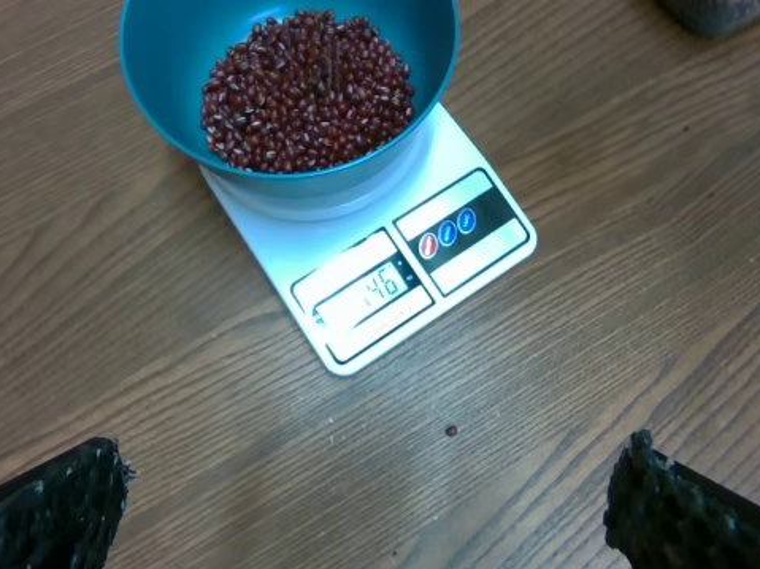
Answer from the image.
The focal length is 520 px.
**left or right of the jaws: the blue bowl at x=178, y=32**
Confirmed: left.

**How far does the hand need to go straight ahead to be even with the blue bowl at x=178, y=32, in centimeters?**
The blue bowl at x=178, y=32 is 24.5 centimeters ahead.

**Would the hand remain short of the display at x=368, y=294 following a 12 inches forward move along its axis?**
no

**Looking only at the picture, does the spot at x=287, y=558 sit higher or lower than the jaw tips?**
In the picture, the spot at x=287, y=558 appears lower than the jaw tips.

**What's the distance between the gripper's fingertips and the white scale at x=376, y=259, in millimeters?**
The fingertips are 219 millimeters from the white scale at x=376, y=259.

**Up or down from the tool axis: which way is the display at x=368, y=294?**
In gripper coordinates, pointing straight at the display at x=368, y=294 requires the gripper to move down.

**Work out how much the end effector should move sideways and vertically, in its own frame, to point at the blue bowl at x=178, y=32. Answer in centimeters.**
In the tool frame, pointing the fingers straight at the blue bowl at x=178, y=32 calls for a shift of 10.9 centimeters to the left and 7.4 centimeters up.

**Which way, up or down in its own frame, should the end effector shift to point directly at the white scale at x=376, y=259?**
For pointing at the white scale at x=376, y=259, the required vertical shift in gripper coordinates is down.

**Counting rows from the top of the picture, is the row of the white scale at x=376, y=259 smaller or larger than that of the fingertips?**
The row number is smaller for the white scale at x=376, y=259.

